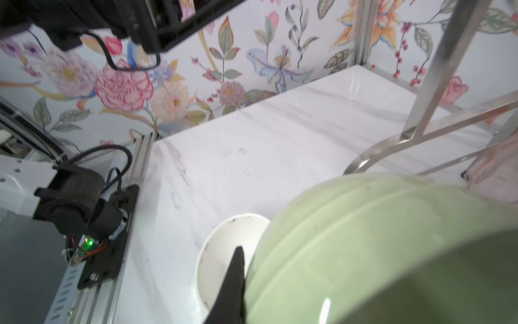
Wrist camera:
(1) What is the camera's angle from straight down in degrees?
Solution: 43 degrees
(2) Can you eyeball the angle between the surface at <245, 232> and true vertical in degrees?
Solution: 25 degrees
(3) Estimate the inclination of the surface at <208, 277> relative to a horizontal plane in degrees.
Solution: 72 degrees
